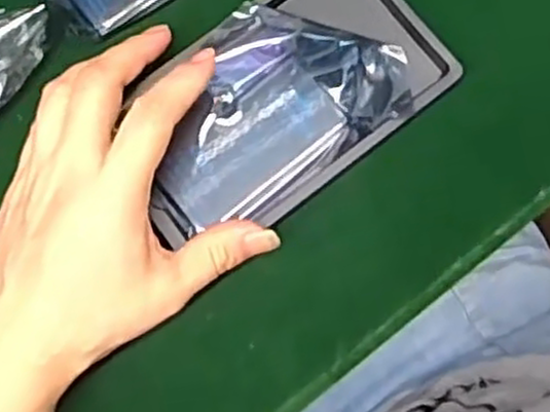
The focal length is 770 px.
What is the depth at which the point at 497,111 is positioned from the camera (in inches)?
14.65

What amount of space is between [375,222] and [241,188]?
0.219 feet

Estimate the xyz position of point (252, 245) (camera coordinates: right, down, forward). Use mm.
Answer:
(-10, 16, 337)

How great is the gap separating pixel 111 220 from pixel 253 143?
0.09m

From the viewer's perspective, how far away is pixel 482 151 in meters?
0.37

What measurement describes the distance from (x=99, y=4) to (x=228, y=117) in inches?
3.44

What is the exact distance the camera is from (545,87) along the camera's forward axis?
1.220 ft

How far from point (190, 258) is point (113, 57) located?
95 millimetres

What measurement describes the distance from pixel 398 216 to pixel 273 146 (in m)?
0.07

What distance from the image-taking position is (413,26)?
36.8 cm

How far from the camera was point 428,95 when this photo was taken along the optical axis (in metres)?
0.36

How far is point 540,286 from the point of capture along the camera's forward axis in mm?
597

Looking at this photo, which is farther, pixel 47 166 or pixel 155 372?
pixel 155 372

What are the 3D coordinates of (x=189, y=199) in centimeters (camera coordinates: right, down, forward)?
(-4.0, -0.3, 36.3)

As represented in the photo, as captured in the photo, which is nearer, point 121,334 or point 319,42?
point 121,334

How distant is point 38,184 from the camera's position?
0.33 meters

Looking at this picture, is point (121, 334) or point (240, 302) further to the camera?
point (240, 302)

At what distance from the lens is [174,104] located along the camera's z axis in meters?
0.32

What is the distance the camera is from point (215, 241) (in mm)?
333

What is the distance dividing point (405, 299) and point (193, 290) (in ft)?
0.33

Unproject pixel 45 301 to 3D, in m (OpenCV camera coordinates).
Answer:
(-0.089, 0.037, 0.308)
